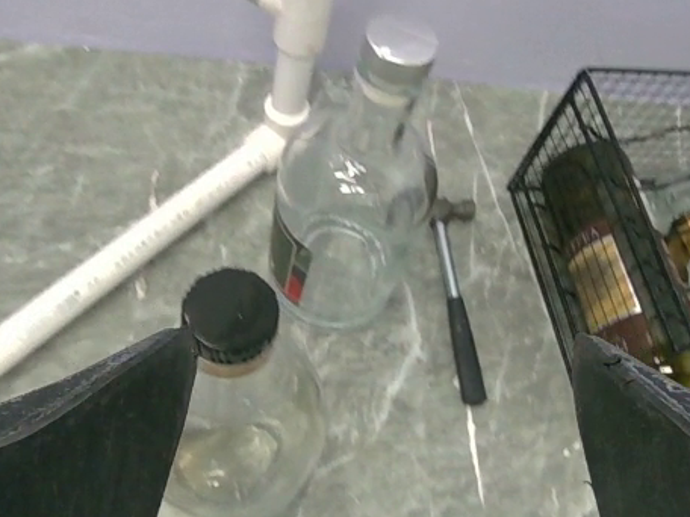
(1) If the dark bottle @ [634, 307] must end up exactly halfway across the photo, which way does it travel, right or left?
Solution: Left.
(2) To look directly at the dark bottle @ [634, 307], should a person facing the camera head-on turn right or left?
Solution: Left.
